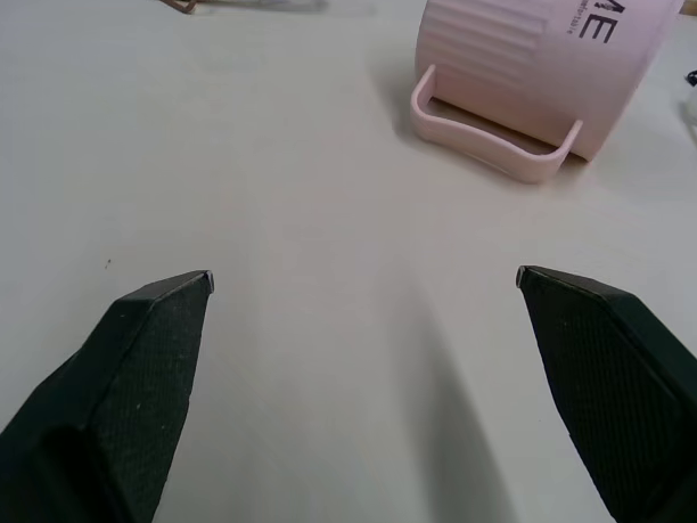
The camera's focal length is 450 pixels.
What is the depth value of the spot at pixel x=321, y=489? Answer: Looks like 11 cm.
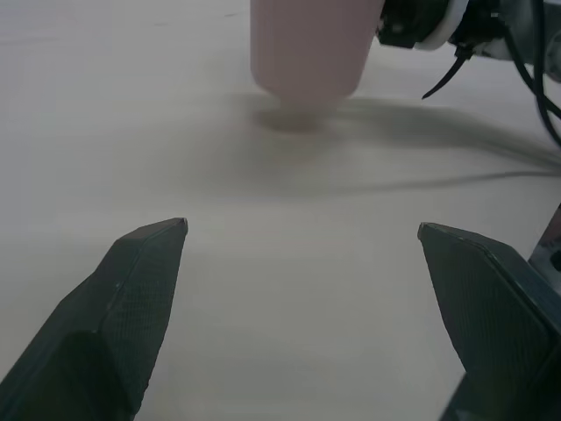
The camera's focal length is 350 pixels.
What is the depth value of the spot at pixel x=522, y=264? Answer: Looks like 7 cm.
